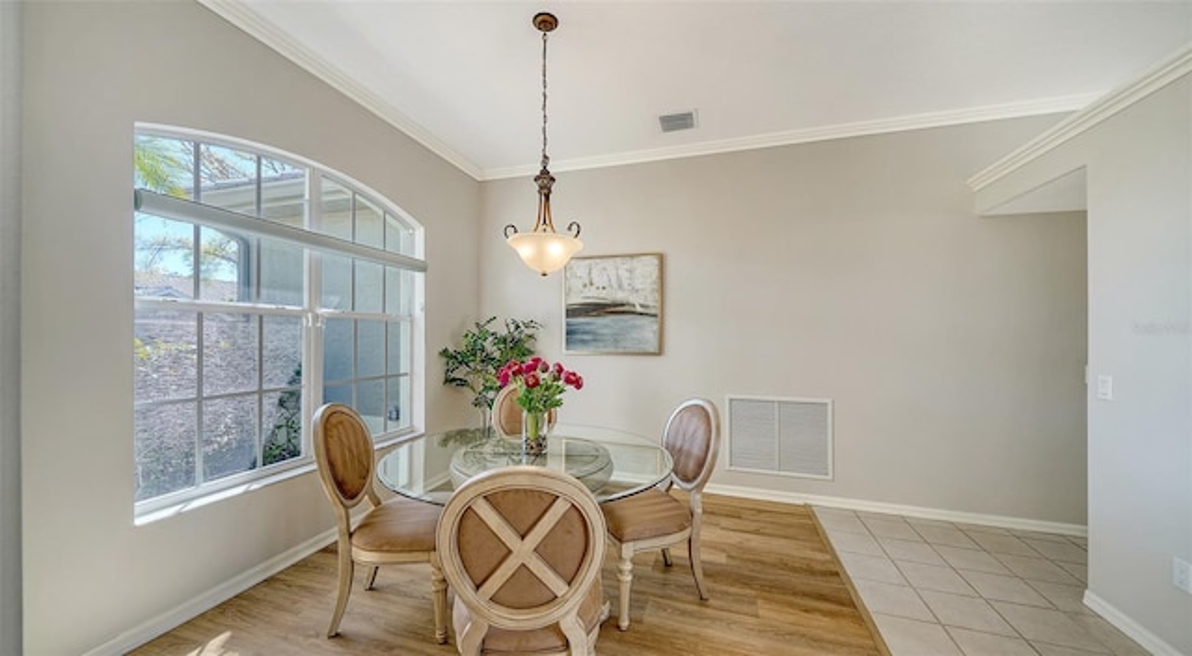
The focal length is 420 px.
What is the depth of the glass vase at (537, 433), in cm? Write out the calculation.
Edge pixels: (537, 411), (536, 455)
True size ≈ 22.7 cm
Size in pixels = sqrt((537 - 536)^2 + (455 - 411)^2) = 44 px
Distance from the camera = focal length * true size / size in pixels = 420 * 22.7 / 44 = 216.7 cm
